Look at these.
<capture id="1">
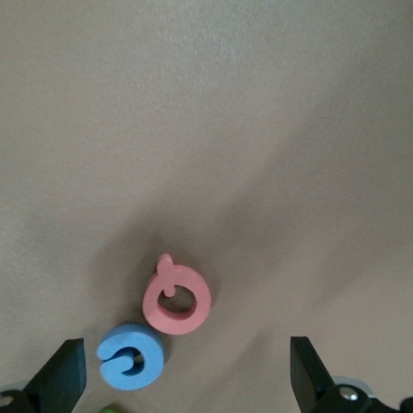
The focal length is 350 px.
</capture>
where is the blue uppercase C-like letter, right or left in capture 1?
Left.
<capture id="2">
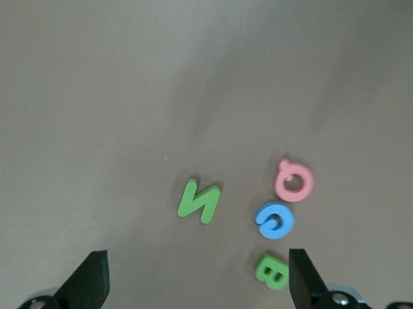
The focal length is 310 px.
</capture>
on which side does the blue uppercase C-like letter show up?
Right.
